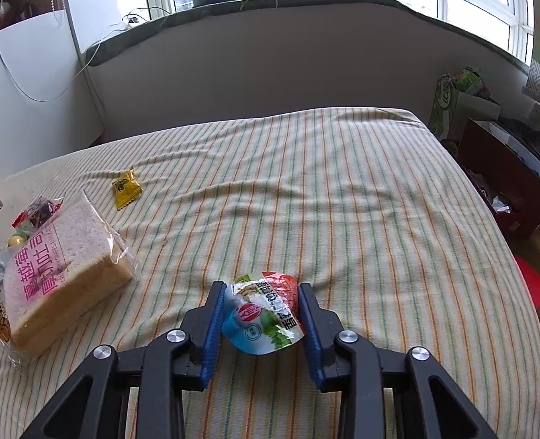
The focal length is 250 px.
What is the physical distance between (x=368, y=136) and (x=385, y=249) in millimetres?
138

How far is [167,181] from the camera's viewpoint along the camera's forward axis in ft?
0.66

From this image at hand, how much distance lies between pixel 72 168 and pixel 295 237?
0.31 m

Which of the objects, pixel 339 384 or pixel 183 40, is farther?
pixel 183 40

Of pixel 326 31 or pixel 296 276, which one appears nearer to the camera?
pixel 296 276

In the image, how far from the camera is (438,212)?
0.15 metres

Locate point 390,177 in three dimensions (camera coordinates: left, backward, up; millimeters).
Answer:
(-95, -177, 33)

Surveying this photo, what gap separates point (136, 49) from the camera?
503 millimetres

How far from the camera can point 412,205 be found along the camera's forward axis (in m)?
0.16

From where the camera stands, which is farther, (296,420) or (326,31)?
(326,31)

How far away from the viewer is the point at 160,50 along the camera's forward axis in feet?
1.69

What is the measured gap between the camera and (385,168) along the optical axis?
18.6cm

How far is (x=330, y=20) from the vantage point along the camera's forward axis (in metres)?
0.45

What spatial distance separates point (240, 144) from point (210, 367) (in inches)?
8.03

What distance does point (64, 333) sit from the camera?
0.341 feet

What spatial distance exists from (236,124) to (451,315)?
0.869 ft

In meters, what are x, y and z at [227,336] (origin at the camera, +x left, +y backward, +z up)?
(0.018, -0.095, -0.049)

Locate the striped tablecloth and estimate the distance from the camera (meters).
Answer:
(337,197), 0.170 meters

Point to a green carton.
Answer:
(454, 101)

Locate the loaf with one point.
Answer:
(64, 265)
